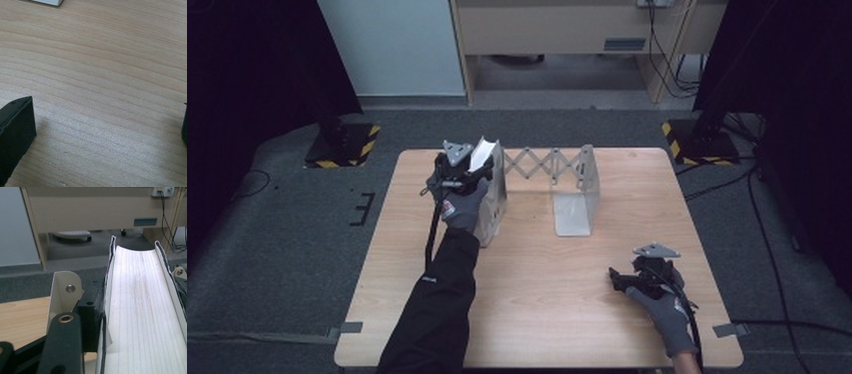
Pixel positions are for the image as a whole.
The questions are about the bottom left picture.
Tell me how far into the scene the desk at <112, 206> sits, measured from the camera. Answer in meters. 1.35
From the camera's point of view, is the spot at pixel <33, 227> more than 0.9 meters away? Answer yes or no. Yes
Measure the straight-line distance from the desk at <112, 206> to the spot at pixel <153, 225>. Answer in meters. 0.43
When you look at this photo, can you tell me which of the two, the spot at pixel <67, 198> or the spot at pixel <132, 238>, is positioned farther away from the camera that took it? spot at pixel <132, 238>
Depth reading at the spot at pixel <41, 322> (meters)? 0.34
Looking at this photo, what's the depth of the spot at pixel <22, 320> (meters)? 0.35
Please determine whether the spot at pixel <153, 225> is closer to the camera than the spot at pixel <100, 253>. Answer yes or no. Yes
